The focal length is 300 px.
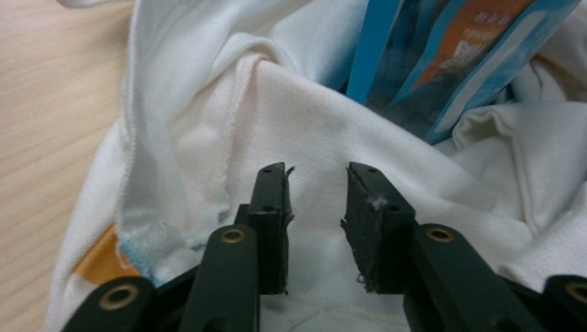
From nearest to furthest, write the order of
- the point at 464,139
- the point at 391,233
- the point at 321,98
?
the point at 391,233 < the point at 321,98 < the point at 464,139

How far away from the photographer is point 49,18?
8.49 inches

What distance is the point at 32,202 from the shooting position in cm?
13.7

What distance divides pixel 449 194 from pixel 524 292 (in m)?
0.075

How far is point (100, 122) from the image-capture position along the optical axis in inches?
6.57

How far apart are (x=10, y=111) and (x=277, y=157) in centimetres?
15.5

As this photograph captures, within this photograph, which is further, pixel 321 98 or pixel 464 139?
pixel 464 139

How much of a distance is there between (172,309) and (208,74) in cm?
12.6

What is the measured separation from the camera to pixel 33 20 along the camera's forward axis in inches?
8.36

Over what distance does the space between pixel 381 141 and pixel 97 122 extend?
0.153 metres

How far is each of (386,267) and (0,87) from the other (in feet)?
0.752

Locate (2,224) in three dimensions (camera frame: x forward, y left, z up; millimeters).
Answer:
(130, 127, -26)

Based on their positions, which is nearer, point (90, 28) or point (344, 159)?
point (344, 159)

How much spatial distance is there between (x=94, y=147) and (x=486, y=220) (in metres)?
0.190

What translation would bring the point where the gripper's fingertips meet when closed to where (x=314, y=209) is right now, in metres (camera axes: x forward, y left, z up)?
(0.016, 0.000, -0.011)

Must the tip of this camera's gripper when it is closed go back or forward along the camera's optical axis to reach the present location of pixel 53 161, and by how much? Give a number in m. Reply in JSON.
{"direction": "forward", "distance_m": 0.037}

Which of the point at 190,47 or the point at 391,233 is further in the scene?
the point at 190,47

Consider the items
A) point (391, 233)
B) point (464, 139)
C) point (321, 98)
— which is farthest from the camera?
point (464, 139)

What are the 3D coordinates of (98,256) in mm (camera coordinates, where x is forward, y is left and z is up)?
(98, 64, -30)

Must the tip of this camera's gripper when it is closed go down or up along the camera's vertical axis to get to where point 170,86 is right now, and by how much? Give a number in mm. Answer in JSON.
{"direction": "up", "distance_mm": 49}

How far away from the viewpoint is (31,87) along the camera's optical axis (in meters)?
0.177

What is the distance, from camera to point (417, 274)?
0.224 ft

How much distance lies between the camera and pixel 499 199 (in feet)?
0.446

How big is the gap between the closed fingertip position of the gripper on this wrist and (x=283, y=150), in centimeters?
2.9

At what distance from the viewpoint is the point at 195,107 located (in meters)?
0.160

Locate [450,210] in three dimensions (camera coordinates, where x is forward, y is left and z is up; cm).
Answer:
(12.6, -6.6, -1.9)

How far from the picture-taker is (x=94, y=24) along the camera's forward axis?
0.217 m
